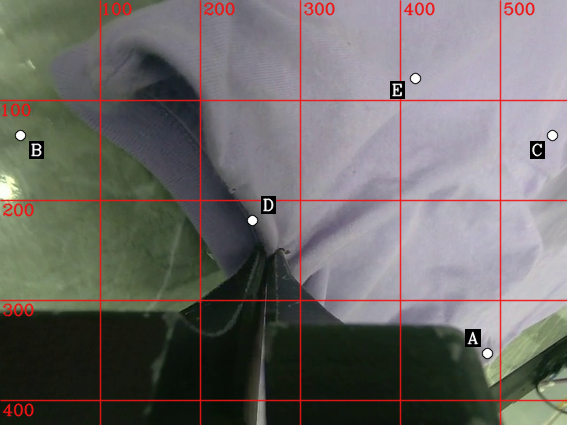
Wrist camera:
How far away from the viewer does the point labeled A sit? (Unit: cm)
About 37.2 cm.

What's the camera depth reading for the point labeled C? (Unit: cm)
About 21.8 cm.

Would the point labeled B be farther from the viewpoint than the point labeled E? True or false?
False.

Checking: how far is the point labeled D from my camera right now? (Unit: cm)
About 13.5 cm.

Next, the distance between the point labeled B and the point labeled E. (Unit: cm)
About 14.3 cm.

